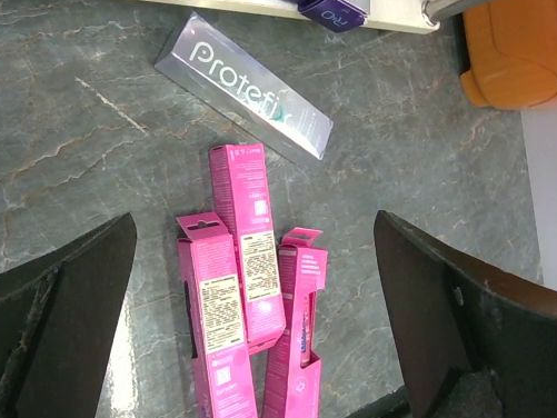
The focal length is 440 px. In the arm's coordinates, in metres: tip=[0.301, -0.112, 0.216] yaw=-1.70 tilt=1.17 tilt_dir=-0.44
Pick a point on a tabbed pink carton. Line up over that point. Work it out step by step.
Tabbed pink carton: at (238, 172)
Where the gripper would land: (91, 239)
Offset right in the picture ≈ 0.104 m
Offset up in the picture ≈ 0.056 m
Picture right, in the arm's axes = (cos(yaw), sin(yaw)) = (cos(-1.70), sin(-1.70)) = (-0.129, -0.992)
Picture up, in the arm's axes = (-sin(yaw), cos(yaw)) = (0.992, -0.129)
Move = offset right * picture right + offset up * picture up = 0.104 * (-0.129, -0.992) + 0.056 * (0.992, -0.129) = (0.042, -0.110) m
Goal = tip + move = (0.301, -0.112) + (0.042, -0.110) = (0.343, -0.222) m
Distance to move = sqrt(0.042^2 + (-0.110)^2) = 0.118 m
Lined up before the move (within 0.02 m)? 0.118 >= 0.02, so no
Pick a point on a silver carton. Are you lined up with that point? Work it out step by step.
Silver carton: at (201, 59)
Where the gripper would land: (91, 239)
Offset right in the picture ≈ 0.063 m
Offset up in the picture ≈ 0.140 m
Picture right, in the arm's axes = (cos(yaw), sin(yaw)) = (cos(-1.70), sin(-1.70)) = (-0.129, -0.992)
Picture up, in the arm's axes = (-sin(yaw), cos(yaw)) = (0.992, -0.129)
Move = offset right * picture right + offset up * picture up = 0.063 * (-0.129, -0.992) + 0.140 * (0.992, -0.129) = (0.131, -0.081) m
Goal = tip + move = (0.301, -0.112) + (0.131, -0.081) = (0.432, -0.193) m
Distance to move = sqrt(0.131^2 + (-0.081)^2) = 0.154 m
Lined up (within 0.02 m)? 0.154 >= 0.02, so no
